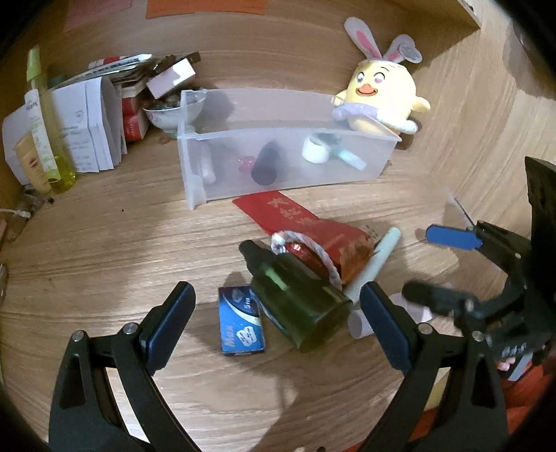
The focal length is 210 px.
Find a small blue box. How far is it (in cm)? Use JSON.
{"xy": [238, 303], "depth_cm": 13.6}
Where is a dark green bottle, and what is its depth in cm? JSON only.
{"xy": [302, 303], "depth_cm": 10.1}
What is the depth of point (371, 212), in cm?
23.2
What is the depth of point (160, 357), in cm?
6.2
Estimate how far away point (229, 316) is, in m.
0.129
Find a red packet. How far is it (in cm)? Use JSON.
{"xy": [350, 247], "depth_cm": 14.4}
